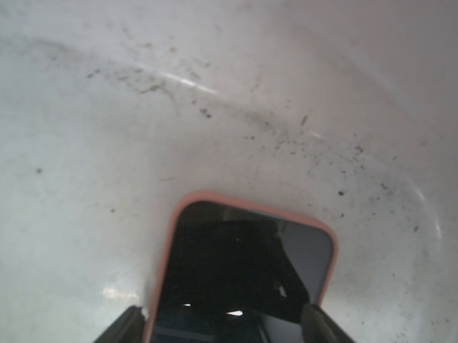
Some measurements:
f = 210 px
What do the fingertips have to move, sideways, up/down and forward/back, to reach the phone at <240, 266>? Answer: Right by 0.6 cm, up by 1.5 cm and forward by 0.7 cm
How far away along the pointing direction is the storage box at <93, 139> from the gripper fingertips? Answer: About 1.8 cm
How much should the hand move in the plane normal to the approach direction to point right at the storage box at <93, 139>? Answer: Left by 5.3 cm and up by 6.7 cm
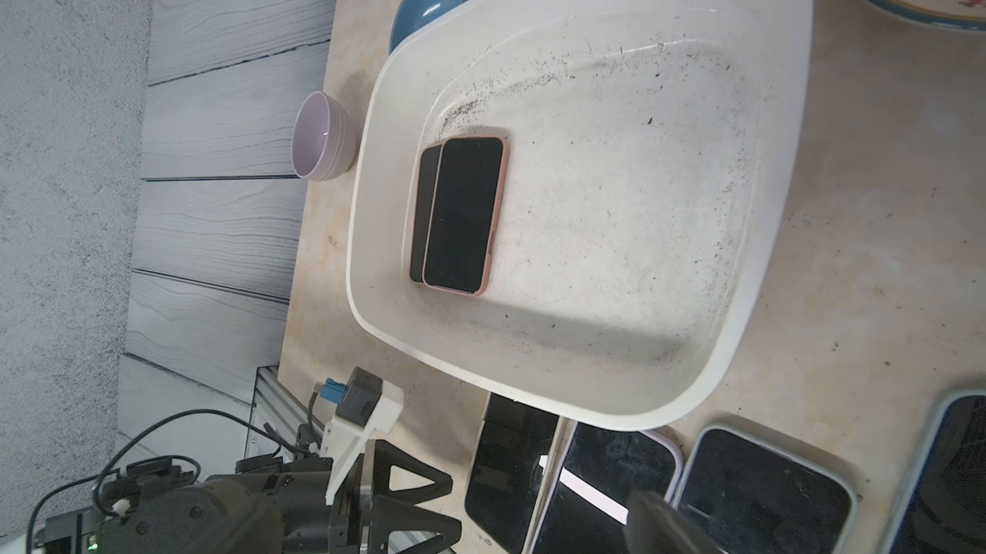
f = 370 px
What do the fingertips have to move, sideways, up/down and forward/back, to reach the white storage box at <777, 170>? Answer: Right by 14.2 cm, up by 5.7 cm and forward by 10.6 cm
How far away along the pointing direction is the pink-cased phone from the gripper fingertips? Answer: About 31.0 cm
